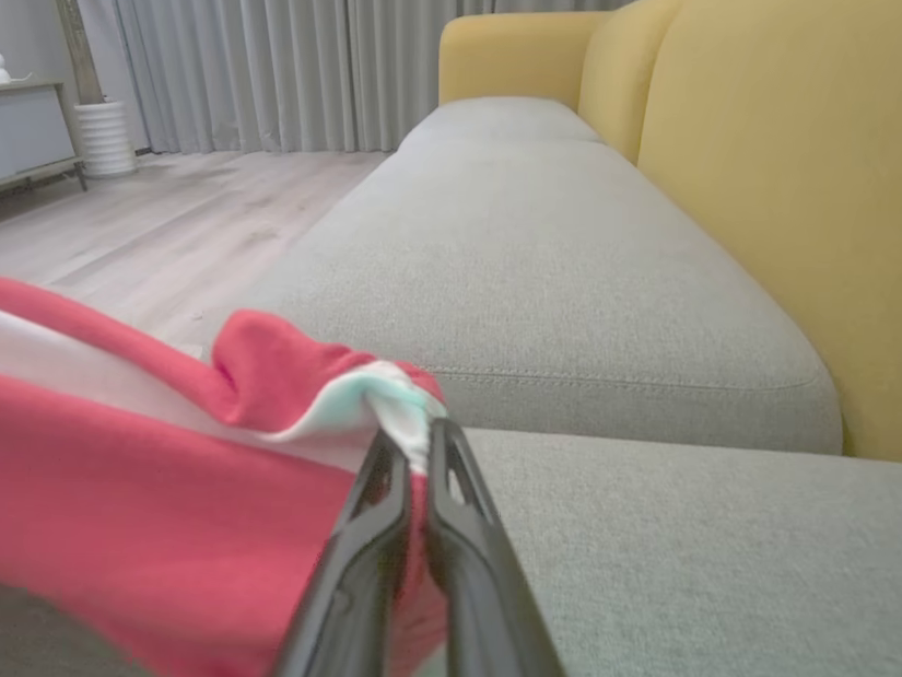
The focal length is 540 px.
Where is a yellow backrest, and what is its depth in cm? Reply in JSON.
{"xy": [876, 130], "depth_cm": 43.2}
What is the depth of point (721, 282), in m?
0.520
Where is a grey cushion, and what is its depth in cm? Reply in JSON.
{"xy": [506, 265], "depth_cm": 53.0}
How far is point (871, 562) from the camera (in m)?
0.211
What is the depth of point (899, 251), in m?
0.396
